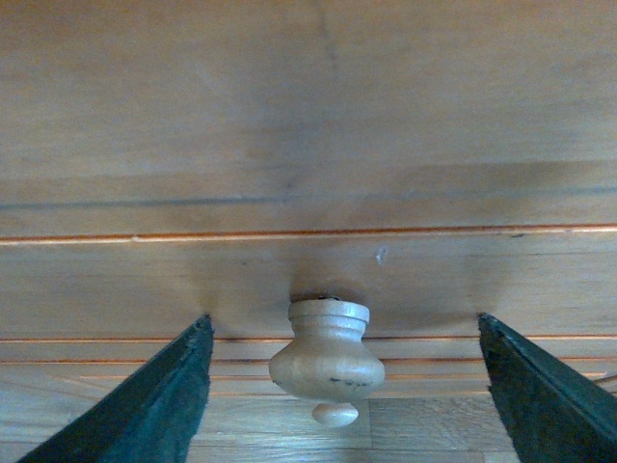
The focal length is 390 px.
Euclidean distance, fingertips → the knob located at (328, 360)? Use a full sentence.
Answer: From the fingertips, the distance to the knob located at (328, 360) comes to 0.9 in.
